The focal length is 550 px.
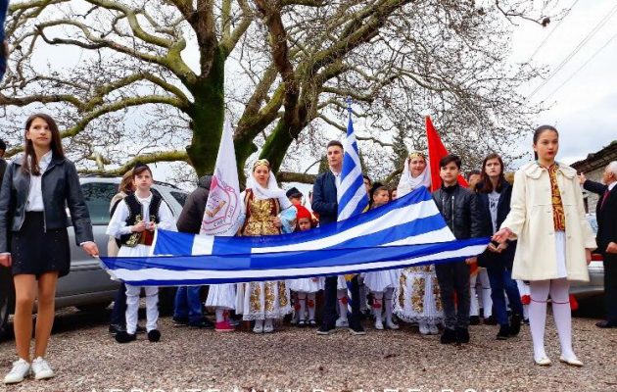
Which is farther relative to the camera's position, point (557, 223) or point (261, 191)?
point (261, 191)

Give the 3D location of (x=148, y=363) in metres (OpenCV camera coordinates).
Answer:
(-1.45, 1.51, 4.95)

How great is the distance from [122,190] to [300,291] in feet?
8.50

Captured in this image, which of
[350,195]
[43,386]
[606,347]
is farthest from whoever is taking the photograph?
[350,195]

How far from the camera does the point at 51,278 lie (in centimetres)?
462

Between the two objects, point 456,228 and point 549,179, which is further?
point 456,228

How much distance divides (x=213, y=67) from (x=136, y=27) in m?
2.60

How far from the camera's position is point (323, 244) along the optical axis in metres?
5.59

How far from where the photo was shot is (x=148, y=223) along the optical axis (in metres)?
6.08

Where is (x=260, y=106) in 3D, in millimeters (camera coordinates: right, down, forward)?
(-1318, -2437, 14852)

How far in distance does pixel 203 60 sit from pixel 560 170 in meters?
9.82

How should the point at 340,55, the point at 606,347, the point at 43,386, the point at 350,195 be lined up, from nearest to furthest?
the point at 43,386 < the point at 606,347 < the point at 350,195 < the point at 340,55

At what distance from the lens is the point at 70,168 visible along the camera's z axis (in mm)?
4859

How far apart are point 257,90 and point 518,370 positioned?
38.4ft

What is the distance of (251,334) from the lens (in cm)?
648

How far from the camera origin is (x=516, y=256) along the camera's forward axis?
15.8 feet

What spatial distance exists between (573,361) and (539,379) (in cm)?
64

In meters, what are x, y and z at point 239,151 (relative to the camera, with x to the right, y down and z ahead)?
(-1.78, -1.15, 14.10)

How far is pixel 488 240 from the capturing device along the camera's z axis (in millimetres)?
4680

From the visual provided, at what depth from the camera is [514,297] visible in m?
6.28

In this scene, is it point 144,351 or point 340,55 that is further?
point 340,55

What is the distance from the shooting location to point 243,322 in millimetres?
7457

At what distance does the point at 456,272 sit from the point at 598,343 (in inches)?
64.7
